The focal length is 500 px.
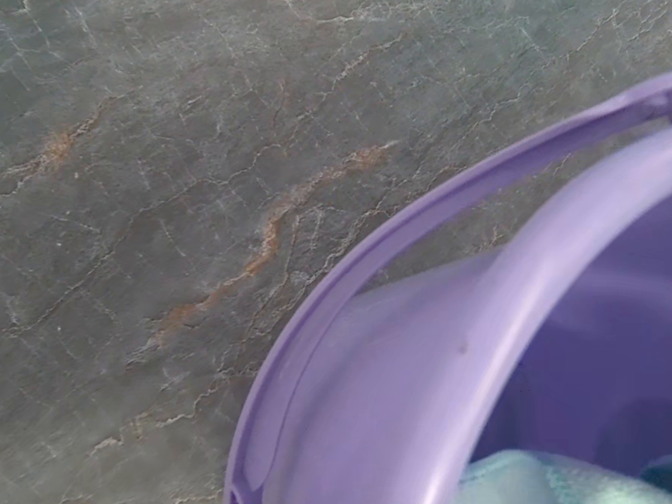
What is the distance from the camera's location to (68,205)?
10.48 inches

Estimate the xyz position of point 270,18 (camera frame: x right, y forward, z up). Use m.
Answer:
(-0.038, 0.320, 0.129)

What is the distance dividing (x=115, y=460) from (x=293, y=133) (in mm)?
190

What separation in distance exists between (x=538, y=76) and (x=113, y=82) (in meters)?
0.273

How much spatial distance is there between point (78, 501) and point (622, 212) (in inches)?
10.09

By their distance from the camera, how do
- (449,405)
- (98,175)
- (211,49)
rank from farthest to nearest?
(211,49)
(98,175)
(449,405)

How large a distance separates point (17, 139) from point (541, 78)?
1.063 ft

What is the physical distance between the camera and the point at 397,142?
0.321 meters

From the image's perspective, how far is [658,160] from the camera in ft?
0.257

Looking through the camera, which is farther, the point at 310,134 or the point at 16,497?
the point at 310,134

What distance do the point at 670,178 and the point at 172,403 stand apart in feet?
0.773

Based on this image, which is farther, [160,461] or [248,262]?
[248,262]

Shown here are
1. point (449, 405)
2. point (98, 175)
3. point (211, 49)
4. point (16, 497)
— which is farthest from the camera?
point (211, 49)

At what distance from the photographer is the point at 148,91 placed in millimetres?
291

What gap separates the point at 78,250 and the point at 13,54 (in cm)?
10.2

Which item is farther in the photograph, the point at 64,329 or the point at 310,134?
the point at 310,134

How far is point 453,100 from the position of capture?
340mm

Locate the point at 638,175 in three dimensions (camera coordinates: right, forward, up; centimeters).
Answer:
(4.6, 7.7, 1.1)

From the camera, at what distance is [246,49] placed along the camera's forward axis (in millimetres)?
311

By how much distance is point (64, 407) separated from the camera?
0.794 ft

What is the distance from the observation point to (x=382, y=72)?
33.1 cm

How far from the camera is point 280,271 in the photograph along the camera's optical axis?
0.930ft

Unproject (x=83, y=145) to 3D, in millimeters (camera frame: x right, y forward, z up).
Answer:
(-130, 276, 50)
